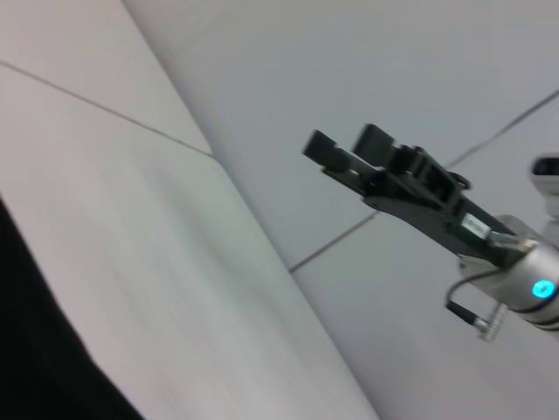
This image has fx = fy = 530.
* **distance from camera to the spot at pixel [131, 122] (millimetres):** 562
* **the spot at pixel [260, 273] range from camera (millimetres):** 631
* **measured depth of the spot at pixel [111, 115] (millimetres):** 522
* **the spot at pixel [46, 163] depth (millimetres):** 365
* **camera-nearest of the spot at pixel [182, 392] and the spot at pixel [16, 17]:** spot at pixel [182, 392]
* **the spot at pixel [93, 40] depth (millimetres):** 614
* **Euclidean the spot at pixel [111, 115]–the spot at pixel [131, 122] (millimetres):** 41
